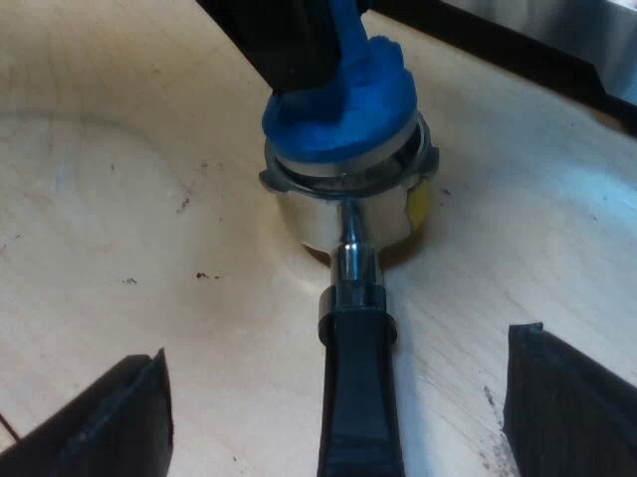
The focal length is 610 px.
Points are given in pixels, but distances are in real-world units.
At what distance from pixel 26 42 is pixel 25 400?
0.211 m

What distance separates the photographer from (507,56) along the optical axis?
0.973 feet

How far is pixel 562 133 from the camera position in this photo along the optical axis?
26.8 centimetres

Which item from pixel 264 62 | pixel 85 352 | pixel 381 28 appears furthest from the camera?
pixel 381 28

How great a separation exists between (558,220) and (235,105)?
0.154 metres

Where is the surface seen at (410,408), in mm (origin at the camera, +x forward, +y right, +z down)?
(199, 27, 52)

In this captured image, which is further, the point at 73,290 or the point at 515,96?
the point at 515,96

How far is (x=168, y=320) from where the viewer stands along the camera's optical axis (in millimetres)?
223

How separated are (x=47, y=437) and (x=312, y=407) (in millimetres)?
131

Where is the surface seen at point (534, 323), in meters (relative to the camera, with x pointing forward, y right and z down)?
(0.214, 0.072, 0.026)

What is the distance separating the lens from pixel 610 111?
27.3 cm

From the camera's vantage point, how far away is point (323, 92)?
182 millimetres

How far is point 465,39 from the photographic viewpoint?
303mm

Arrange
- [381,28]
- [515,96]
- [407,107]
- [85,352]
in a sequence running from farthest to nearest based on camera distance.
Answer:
[381,28], [515,96], [85,352], [407,107]

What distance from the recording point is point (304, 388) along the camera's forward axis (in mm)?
205

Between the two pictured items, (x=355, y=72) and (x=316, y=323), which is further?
(x=316, y=323)

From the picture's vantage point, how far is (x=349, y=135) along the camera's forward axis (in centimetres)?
18.3

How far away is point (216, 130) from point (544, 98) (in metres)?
0.151

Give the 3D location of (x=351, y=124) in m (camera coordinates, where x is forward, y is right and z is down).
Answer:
(0.182, 0.007, -0.038)

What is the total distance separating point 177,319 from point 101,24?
19.7 cm

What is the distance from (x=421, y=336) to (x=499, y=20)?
0.151 m

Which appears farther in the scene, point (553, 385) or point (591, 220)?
point (591, 220)

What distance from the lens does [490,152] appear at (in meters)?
0.263
